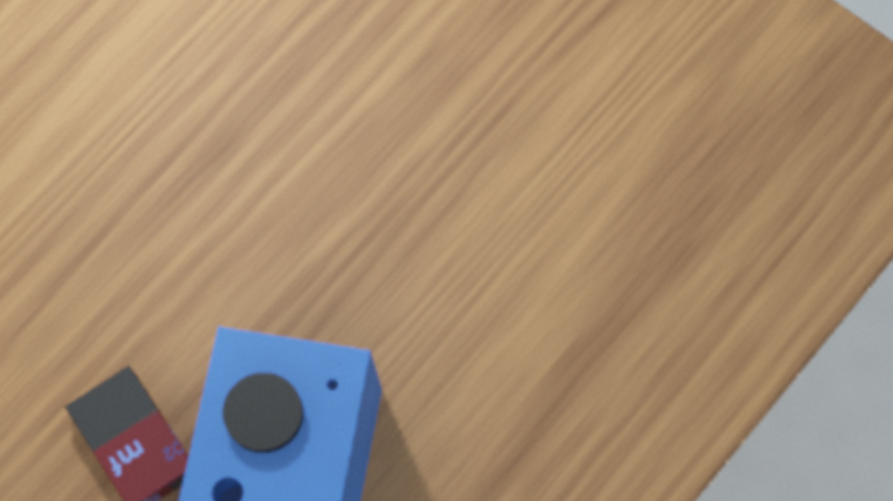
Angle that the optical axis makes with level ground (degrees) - 70 degrees
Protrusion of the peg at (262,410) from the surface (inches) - 0.3 inches
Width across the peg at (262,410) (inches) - 1.5 inches
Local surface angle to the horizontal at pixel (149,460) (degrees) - 0 degrees
